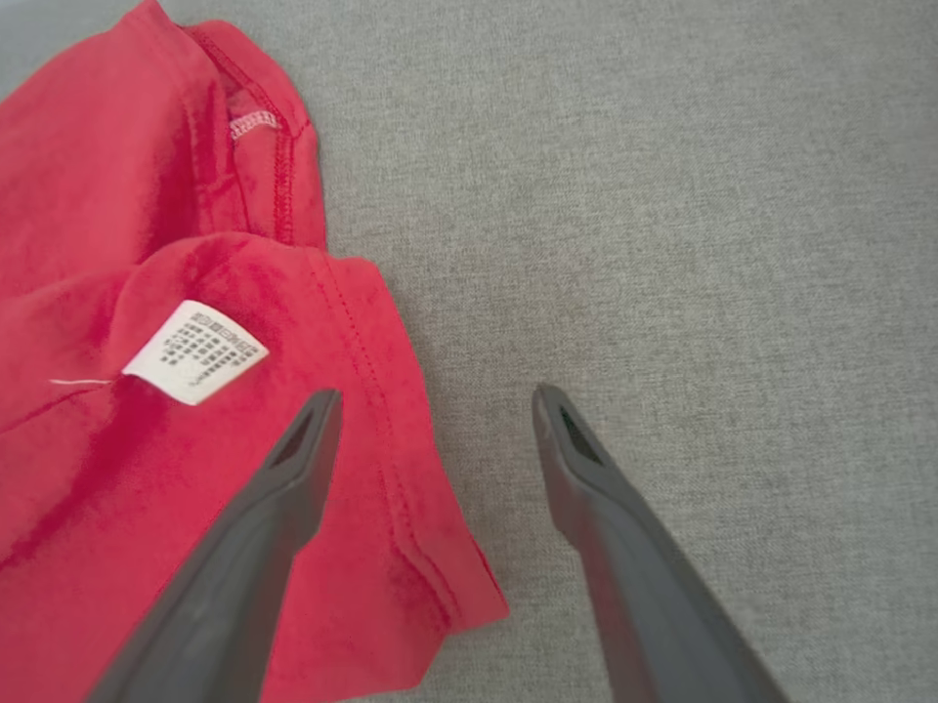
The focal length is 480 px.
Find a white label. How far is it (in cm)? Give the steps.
Location: (193, 352)
Opposite edges: (167, 393), (231, 320)
Size in the image = √((231 - 167)² + (393 - 320)²) = 97 px
Real size ≈ 2.5 cm
Depth = focal length · real size / size in the image = 480 · 2.5 / 97 = 12.4 cm
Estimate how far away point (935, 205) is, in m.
0.14
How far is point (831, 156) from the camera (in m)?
0.15
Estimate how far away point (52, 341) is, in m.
0.12
